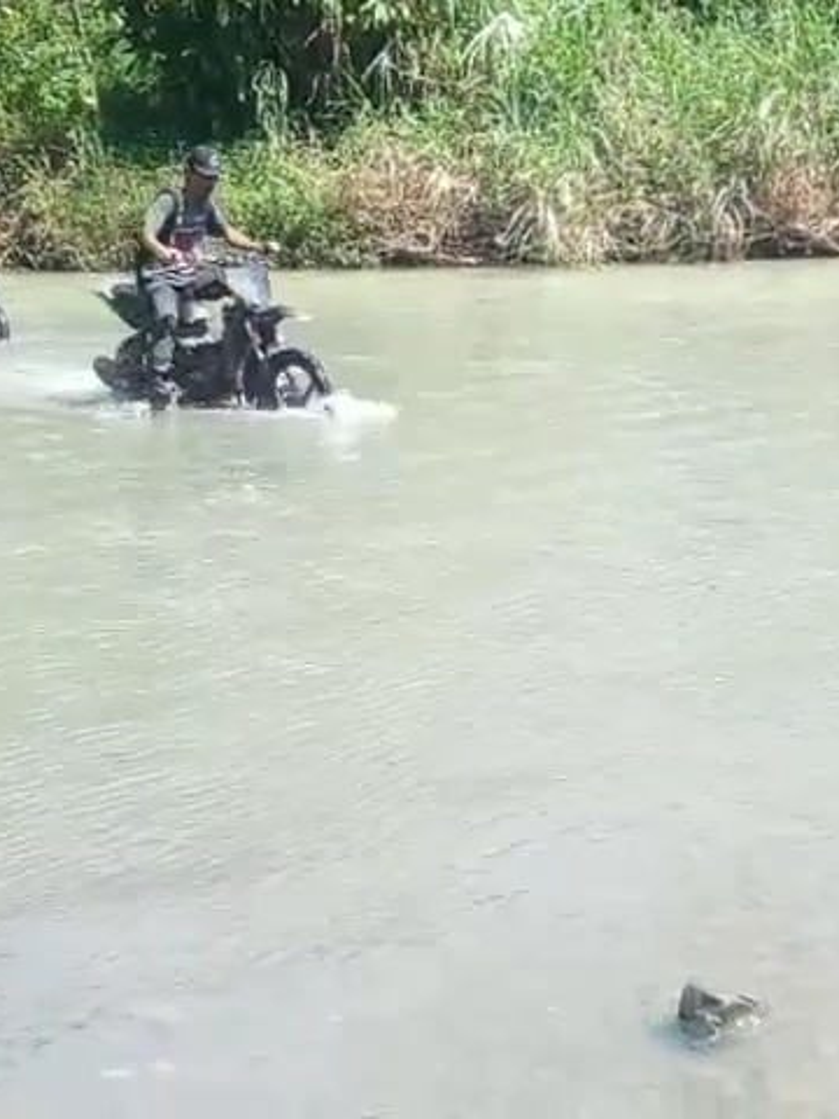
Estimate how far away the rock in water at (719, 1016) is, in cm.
446.1
